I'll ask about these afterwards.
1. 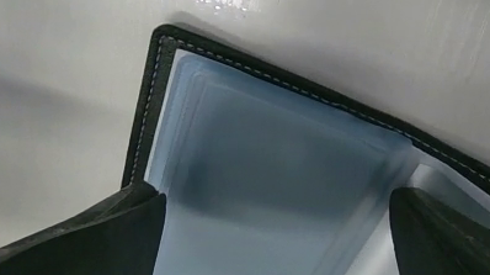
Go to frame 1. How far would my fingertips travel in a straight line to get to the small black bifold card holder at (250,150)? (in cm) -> It measures 1.6 centimetres.
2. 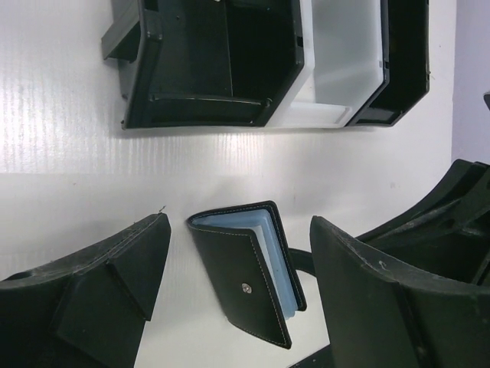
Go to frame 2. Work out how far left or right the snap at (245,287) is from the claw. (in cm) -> It's 0.2 centimetres right.
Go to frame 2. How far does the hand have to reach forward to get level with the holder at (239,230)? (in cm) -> About 2.6 centimetres along the axis.
